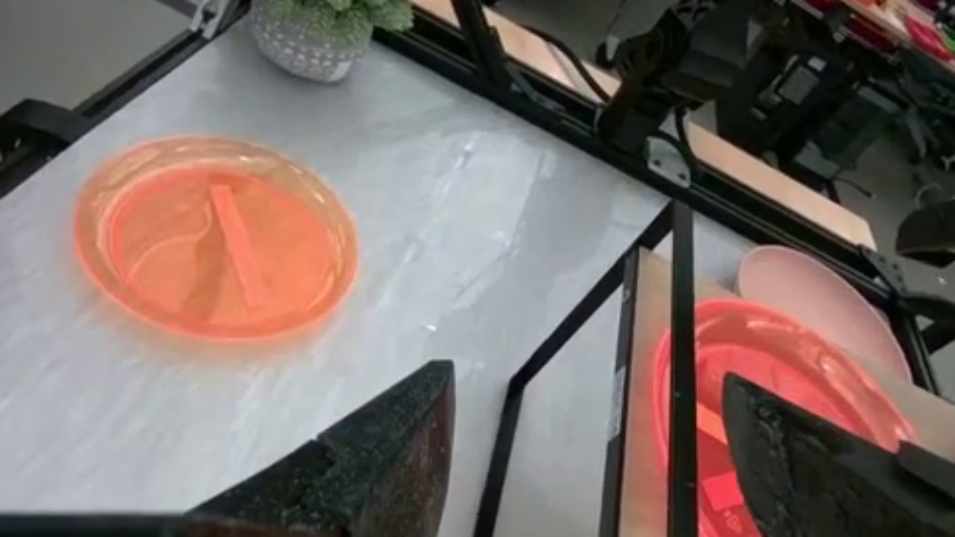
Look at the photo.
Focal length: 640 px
Query: Is the translucent orange plate near (214, 230) within a radius of 20 centimeters around the gripper fingertips?
Result: No
